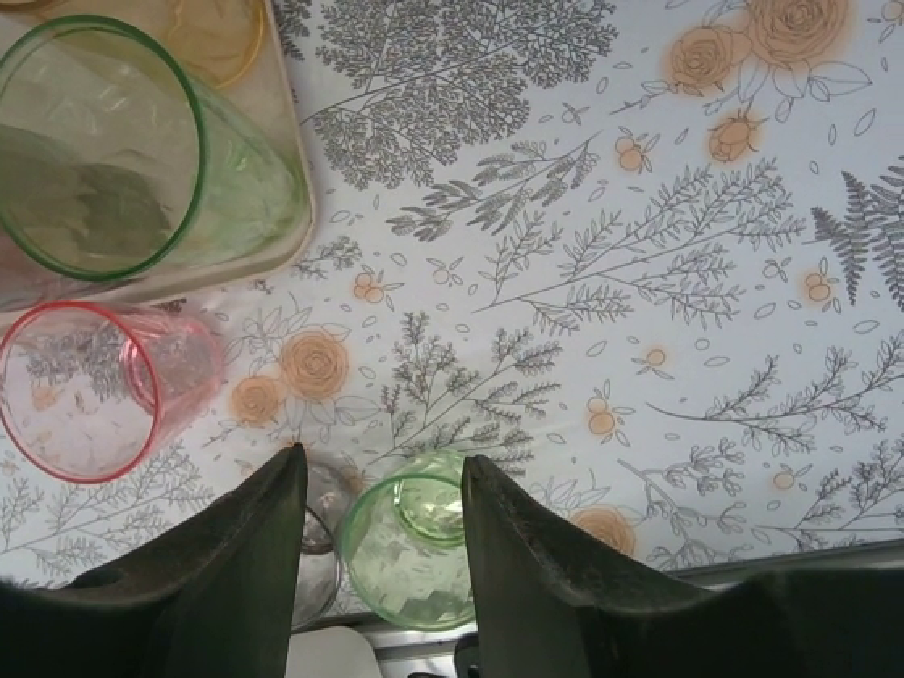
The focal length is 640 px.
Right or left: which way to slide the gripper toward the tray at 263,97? left
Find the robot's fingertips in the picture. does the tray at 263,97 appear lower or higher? higher
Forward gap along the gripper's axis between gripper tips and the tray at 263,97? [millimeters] 244
